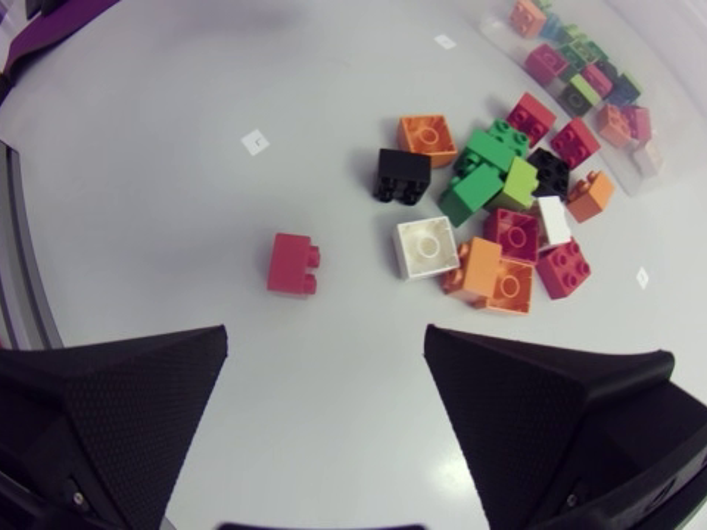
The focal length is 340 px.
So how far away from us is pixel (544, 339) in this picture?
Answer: 20.4 centimetres
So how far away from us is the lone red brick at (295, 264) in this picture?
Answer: 17.4 centimetres
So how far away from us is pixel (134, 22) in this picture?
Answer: 25.1 centimetres
